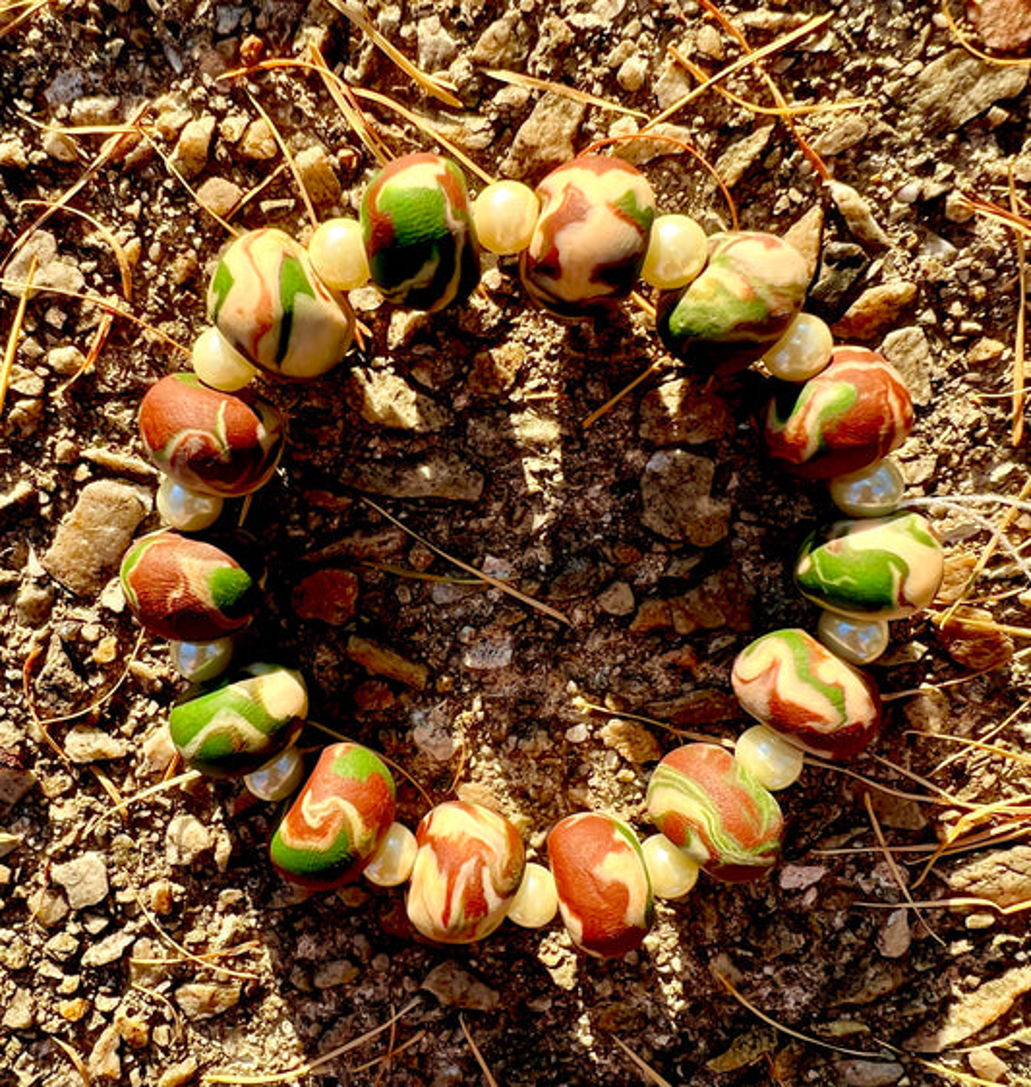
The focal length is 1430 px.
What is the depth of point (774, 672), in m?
0.151
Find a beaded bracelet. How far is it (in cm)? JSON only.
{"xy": [569, 283], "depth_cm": 14.4}
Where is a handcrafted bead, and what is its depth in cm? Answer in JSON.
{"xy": [589, 236], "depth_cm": 14.2}
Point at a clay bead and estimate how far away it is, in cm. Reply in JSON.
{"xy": [335, 819], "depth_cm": 14.9}
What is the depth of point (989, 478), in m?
0.163
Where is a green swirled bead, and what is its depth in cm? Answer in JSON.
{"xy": [420, 233], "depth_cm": 14.2}
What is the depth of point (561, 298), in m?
0.146
